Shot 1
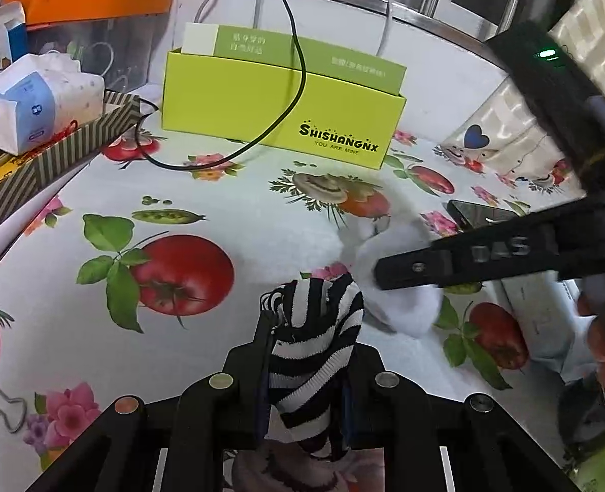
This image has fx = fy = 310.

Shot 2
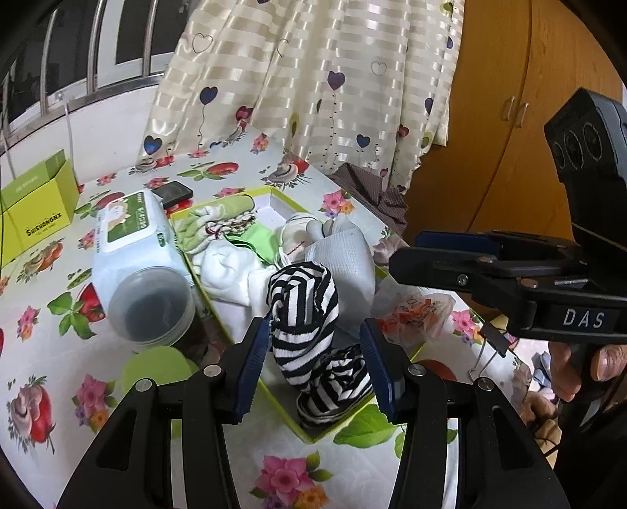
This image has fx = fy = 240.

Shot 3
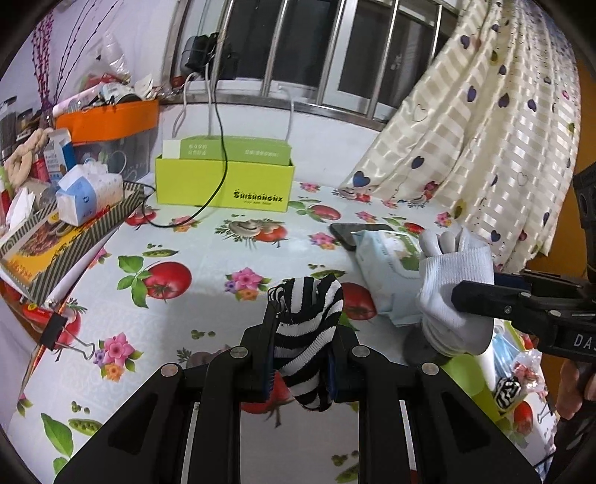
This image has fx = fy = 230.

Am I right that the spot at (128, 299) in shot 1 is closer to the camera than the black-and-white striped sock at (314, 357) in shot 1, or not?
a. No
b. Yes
a. No
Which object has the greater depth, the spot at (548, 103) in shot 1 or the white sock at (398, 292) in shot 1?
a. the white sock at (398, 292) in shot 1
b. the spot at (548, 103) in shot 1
a. the white sock at (398, 292) in shot 1
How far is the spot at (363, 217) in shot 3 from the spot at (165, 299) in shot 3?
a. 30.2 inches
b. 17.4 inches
b. 17.4 inches
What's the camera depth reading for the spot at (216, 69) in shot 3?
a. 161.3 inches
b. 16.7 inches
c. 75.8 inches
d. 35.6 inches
b. 16.7 inches
